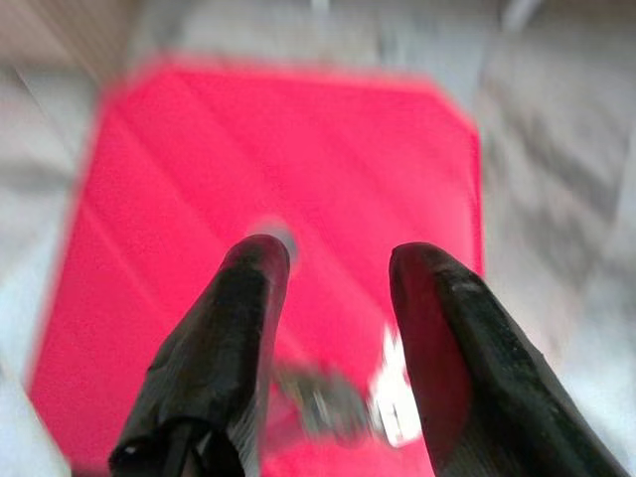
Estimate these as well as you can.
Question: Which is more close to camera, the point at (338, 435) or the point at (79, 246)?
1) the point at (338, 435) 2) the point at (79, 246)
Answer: 1

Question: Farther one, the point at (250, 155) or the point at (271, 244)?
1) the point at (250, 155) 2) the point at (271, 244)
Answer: 1

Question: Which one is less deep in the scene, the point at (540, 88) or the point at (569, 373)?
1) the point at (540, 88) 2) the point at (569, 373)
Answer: 2

